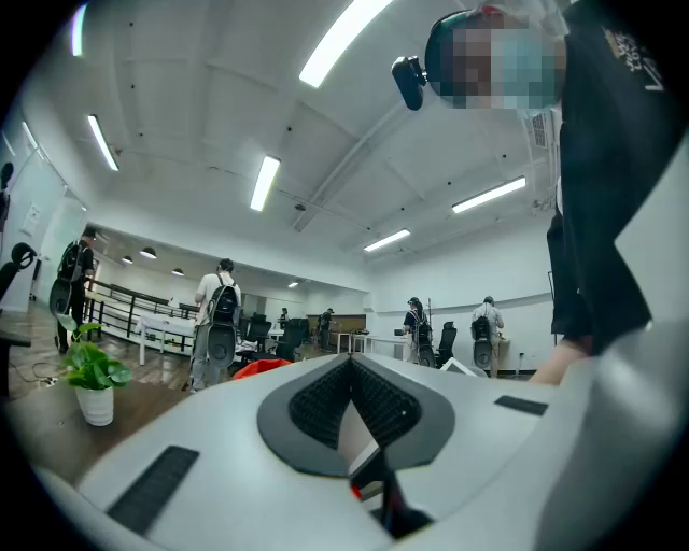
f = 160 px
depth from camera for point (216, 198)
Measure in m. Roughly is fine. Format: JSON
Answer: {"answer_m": 3.0}
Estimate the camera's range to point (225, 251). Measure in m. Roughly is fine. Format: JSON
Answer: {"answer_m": 3.1}
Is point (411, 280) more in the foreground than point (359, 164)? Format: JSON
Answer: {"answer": false}
